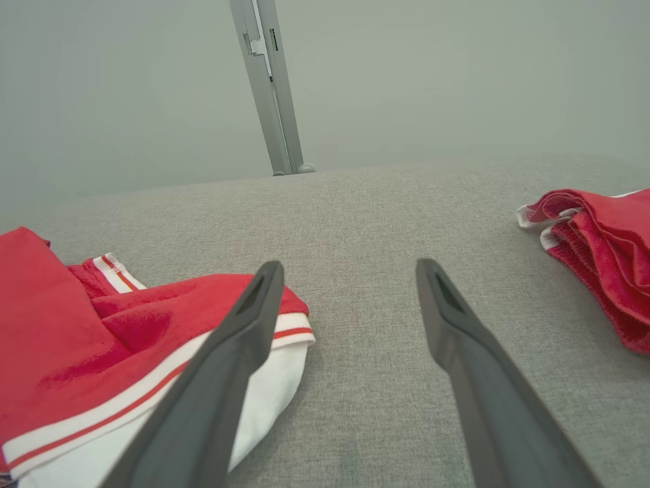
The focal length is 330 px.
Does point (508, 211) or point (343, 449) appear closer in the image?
point (343, 449)

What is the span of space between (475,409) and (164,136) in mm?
788

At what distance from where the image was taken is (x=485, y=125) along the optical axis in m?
0.664

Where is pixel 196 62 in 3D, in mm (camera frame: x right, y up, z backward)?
(-239, 336, -621)

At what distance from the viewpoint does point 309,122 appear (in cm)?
68.8

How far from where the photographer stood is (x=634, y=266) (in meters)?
0.161

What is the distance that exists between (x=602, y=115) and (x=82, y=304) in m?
0.878

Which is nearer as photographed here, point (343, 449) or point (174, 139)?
point (343, 449)

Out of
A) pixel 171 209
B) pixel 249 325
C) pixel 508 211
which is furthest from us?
pixel 171 209

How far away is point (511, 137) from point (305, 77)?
43.8 centimetres

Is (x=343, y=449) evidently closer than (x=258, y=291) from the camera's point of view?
No

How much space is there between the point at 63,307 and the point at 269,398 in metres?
0.160

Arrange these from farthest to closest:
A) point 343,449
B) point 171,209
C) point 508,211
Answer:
point 171,209 > point 508,211 > point 343,449

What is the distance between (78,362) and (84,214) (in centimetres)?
27.8

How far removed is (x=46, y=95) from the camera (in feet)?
2.200

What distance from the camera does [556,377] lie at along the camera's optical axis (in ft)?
0.570

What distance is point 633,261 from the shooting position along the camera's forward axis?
163mm

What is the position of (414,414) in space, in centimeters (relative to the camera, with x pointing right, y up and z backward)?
(4.6, -8.9, -17.1)

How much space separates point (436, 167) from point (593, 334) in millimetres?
259

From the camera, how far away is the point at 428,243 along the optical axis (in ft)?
0.897

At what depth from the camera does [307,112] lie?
676 millimetres

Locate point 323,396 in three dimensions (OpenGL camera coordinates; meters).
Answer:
(-0.001, -0.085, -0.185)

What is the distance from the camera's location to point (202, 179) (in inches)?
30.22
